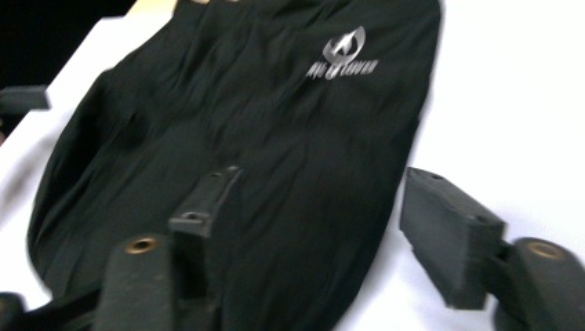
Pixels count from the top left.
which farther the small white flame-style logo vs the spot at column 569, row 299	small white flame-style logo
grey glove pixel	no grey glove in view
